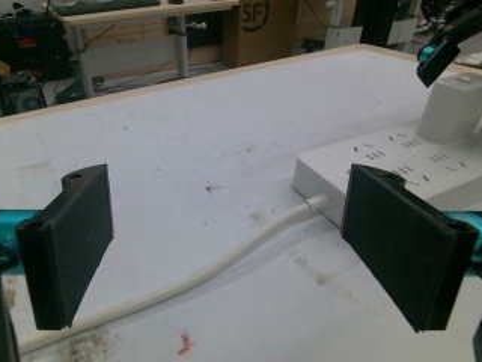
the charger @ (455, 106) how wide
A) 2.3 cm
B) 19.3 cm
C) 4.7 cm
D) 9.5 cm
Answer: C)
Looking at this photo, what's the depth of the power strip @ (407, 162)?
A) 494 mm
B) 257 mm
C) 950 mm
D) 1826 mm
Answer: B)
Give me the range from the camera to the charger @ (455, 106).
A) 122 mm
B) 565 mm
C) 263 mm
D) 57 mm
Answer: C)
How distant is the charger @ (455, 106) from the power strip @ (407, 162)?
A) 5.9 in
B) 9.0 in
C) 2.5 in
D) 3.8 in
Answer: C)
